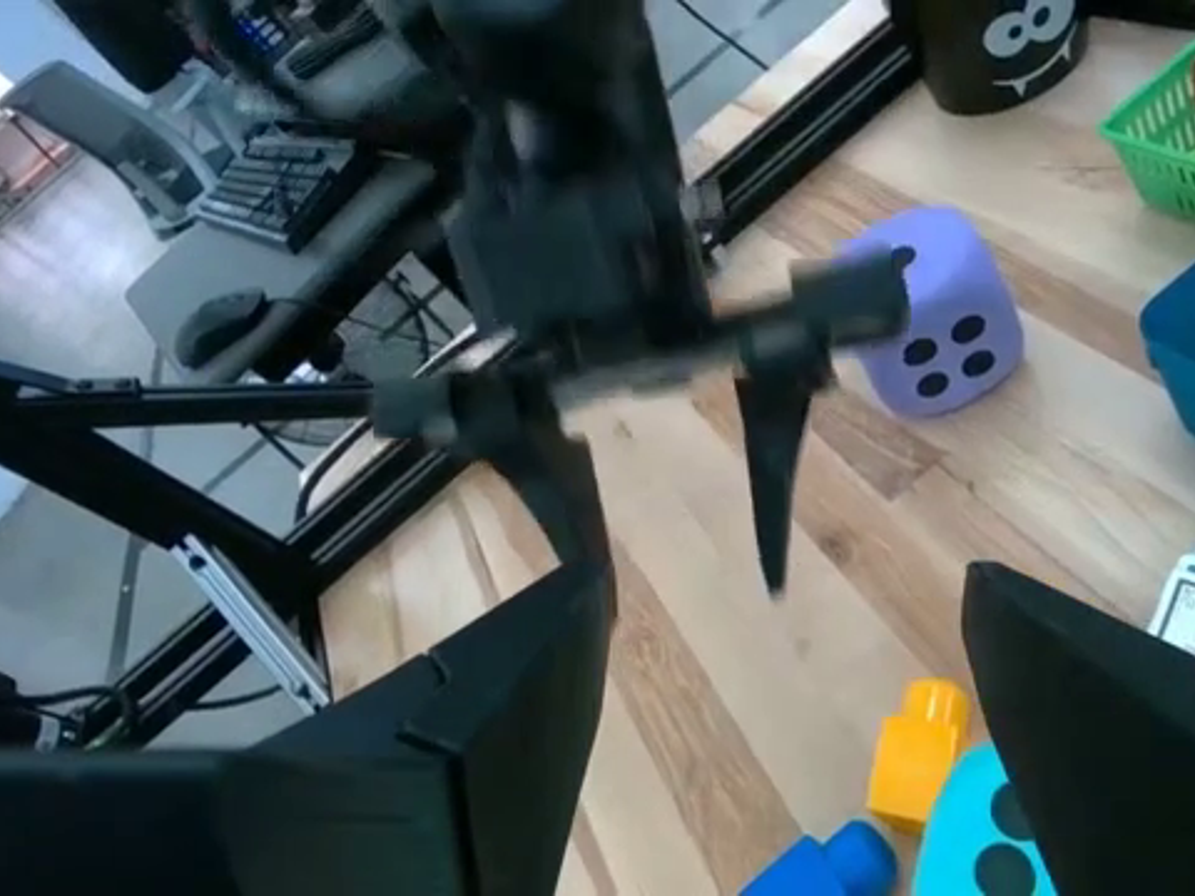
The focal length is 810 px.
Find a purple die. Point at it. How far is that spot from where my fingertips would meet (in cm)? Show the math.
Where the fingertips would meet: at (790, 589), depth ≈ 10.9 cm
Purple die: at (952, 357), depth ≈ 40.7 cm
Ahead = object depth − fingertip depth = 40.7 − 10.9 = 29.8 cm
Right of the fingertips ≈ 11.1 cm
Down from the fingertips ≈ -6.6 cm
Straight-line distance = √(ahead² + right² + down²) = √(29.8² + 11.1² + (-6.6)²) = 32.5 cm
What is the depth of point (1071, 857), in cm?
8.0
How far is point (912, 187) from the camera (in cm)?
56.5
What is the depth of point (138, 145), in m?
3.086
